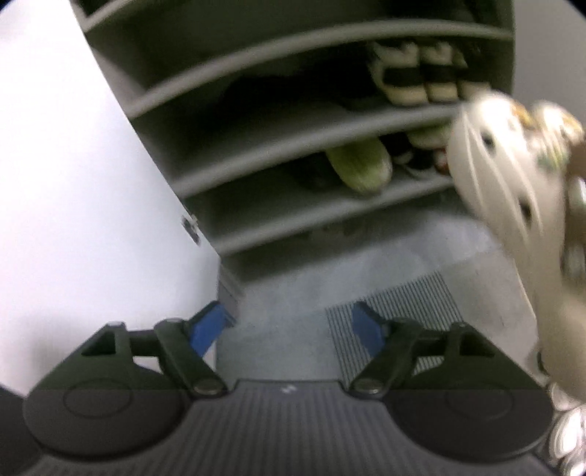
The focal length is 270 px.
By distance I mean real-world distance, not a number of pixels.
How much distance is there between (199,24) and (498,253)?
0.945m

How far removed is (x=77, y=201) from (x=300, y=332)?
0.520 metres

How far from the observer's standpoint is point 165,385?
57 millimetres

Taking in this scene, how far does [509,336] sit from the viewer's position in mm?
451

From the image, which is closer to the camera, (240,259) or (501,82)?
(501,82)

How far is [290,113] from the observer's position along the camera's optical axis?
0.521 metres

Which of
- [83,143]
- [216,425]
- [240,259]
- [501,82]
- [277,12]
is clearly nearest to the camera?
[216,425]

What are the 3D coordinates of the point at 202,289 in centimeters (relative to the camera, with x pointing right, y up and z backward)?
(-16.5, -8.2, -46.8)

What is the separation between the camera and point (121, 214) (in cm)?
29.1

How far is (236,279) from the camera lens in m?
0.695

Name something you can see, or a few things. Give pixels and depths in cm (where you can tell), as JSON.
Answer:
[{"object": "striped mat", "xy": [403, 315]}, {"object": "white door panel", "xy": [73, 183], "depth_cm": 21.3}, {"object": "green shoe", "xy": [361, 164], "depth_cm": 51.4}, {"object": "rack", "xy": [278, 121], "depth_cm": 51.1}]

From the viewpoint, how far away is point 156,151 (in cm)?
41.3

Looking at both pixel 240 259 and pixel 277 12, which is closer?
pixel 277 12

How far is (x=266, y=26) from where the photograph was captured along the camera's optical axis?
0.497 meters

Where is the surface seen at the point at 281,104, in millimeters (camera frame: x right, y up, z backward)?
(-31, 320, -571)

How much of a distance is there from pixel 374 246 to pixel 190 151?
512 millimetres

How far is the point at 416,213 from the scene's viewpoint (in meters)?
0.746

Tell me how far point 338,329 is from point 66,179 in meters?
0.571
